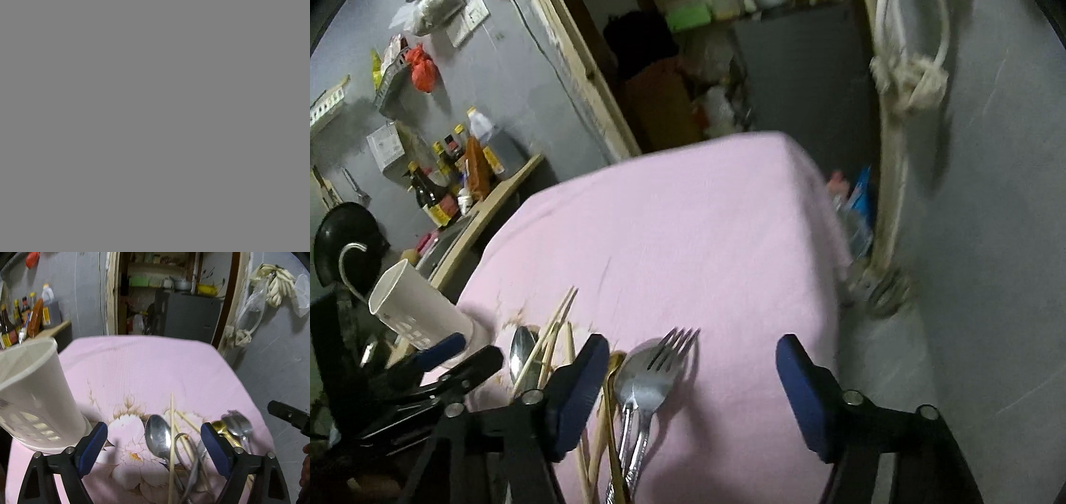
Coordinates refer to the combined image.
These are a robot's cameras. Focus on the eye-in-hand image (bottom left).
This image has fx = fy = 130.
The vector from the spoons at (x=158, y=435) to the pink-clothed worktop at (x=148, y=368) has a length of 0.14 meters.
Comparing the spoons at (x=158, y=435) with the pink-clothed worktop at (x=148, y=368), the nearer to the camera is the spoons.
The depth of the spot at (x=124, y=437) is 0.15 meters.
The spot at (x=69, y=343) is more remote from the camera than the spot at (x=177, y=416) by 0.43 meters.
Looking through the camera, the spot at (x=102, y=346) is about 0.31 meters away.
